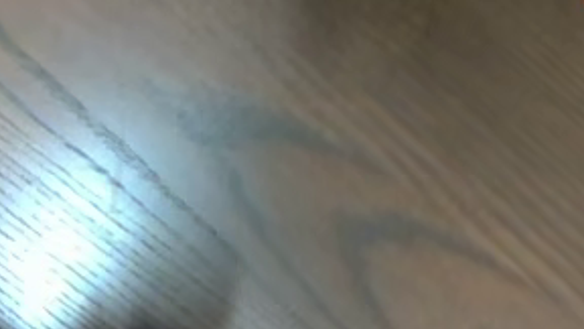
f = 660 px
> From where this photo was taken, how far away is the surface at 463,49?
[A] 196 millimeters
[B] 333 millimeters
B
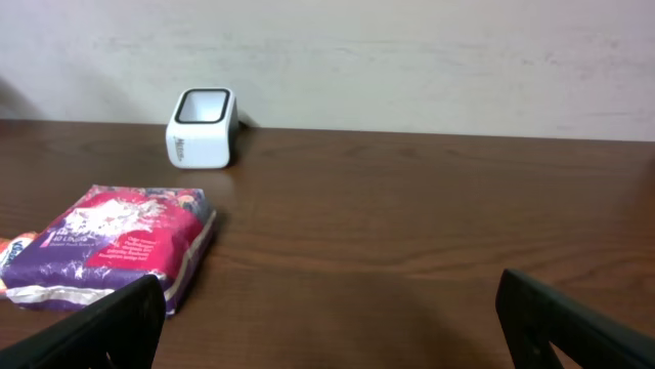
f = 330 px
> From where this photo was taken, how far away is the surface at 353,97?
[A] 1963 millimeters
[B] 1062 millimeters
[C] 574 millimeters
C
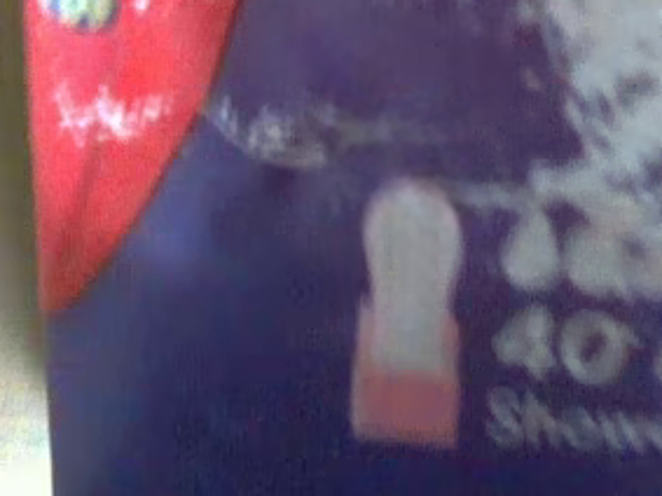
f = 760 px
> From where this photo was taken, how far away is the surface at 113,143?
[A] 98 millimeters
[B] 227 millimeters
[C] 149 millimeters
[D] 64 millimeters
A
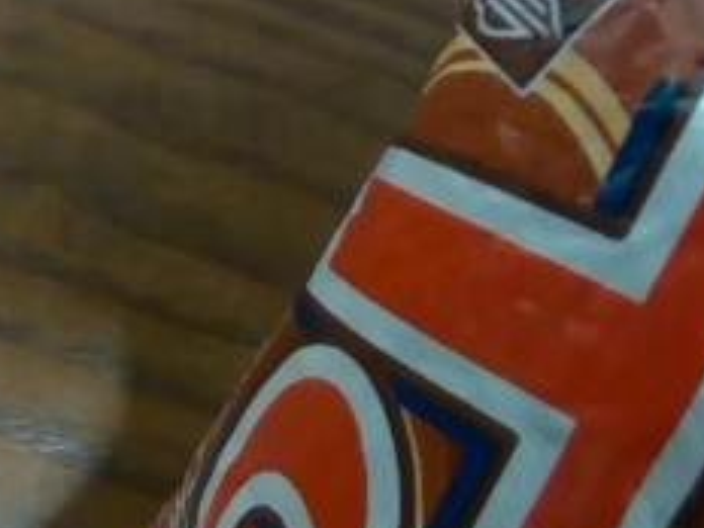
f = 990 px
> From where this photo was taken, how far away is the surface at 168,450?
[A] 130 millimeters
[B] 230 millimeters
A
